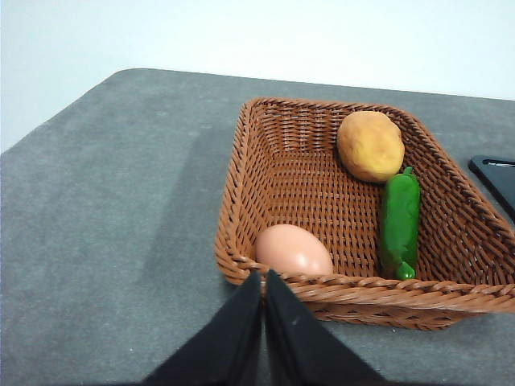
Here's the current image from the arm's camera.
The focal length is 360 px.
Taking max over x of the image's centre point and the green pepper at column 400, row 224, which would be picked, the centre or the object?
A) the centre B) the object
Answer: B) the object
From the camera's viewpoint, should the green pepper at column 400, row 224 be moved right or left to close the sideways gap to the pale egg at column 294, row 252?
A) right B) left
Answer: B) left
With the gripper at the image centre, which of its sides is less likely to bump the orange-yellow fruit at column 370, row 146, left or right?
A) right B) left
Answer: B) left
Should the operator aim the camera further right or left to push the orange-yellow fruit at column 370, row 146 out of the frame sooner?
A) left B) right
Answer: A) left
